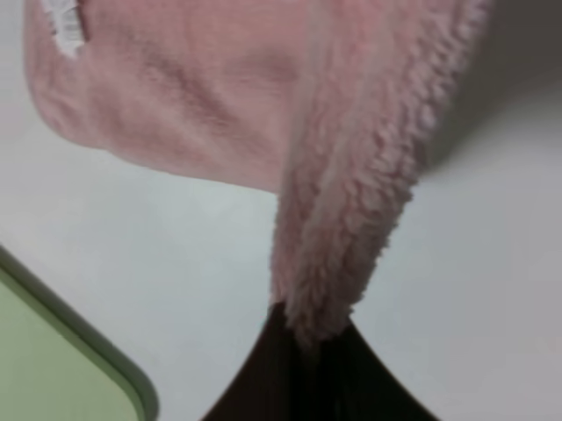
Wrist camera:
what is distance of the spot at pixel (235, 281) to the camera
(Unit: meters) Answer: 0.301
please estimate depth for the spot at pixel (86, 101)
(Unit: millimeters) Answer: 288
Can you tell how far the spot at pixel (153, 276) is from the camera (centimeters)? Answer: 32.0
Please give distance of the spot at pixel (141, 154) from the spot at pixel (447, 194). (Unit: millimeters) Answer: 160
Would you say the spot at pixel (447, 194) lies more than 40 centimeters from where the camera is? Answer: No.
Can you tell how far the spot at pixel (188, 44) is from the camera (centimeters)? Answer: 25.8
